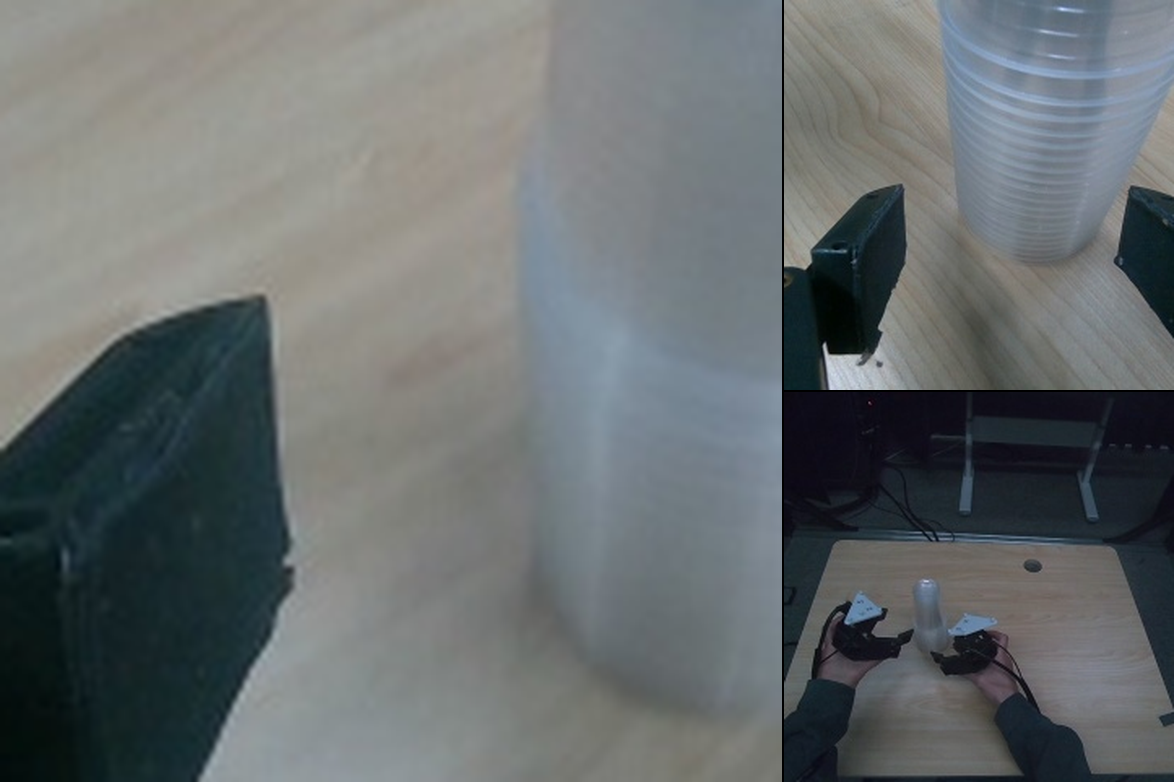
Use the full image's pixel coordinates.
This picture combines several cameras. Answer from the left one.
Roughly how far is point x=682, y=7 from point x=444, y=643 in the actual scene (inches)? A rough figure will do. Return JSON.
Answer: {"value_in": 6}
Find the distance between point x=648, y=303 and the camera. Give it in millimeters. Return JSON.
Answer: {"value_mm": 142}
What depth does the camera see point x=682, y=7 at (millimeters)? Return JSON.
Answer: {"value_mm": 114}
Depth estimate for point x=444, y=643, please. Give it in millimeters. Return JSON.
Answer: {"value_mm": 235}
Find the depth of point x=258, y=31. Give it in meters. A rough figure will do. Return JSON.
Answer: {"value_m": 0.35}
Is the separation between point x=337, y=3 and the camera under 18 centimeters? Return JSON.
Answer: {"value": false}
